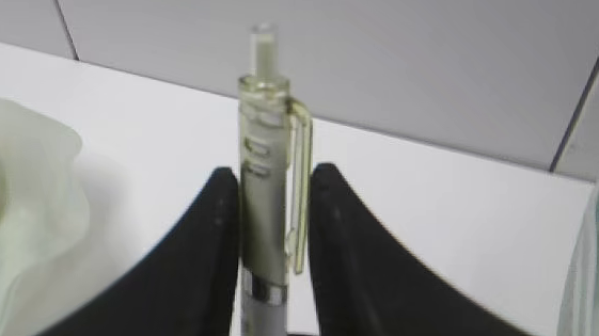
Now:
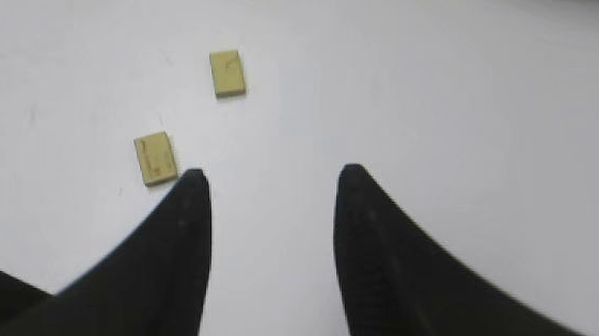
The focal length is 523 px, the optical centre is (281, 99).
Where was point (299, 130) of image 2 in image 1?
out of view
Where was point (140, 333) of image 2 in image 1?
on the gripper
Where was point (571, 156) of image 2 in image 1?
out of view
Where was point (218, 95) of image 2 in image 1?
out of view
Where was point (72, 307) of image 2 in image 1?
on the gripper
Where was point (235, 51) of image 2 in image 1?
out of view
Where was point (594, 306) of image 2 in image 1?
out of view
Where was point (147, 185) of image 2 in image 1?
out of view
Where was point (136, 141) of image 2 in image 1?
out of view
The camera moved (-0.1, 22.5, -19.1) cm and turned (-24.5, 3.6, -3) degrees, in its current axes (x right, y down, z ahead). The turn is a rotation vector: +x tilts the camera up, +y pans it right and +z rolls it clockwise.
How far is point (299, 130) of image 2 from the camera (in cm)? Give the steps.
Same point in image 1: out of view, so can't triangulate
Depth by eye ≈ 35.7 cm
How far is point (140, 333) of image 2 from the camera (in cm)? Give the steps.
Same point in image 1: it moves with the camera, so can't triangulate
Depth by eye ≈ 6.1 cm
